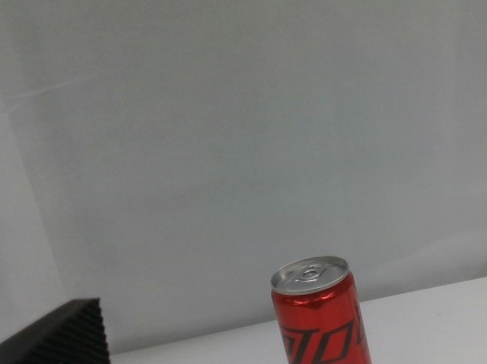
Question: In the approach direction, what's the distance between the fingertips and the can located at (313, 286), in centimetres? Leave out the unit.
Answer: 16.6

